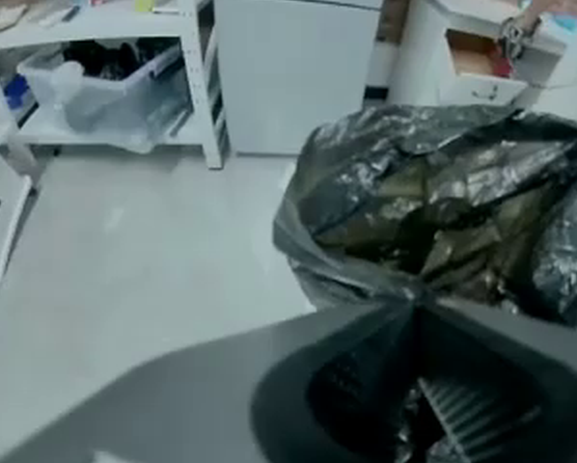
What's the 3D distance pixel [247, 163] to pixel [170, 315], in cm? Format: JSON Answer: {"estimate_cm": 67.3}
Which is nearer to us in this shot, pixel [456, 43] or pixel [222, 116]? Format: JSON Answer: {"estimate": "pixel [456, 43]"}
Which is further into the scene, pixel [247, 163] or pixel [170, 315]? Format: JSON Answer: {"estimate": "pixel [247, 163]"}
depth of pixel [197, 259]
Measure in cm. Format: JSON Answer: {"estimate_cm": 108.5}
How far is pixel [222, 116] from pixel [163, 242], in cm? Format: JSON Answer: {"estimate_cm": 58.4}
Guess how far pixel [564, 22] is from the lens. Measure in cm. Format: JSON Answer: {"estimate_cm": 82.0}
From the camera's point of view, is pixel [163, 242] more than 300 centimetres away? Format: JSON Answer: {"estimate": false}
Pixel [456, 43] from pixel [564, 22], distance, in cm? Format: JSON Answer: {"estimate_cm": 85.4}
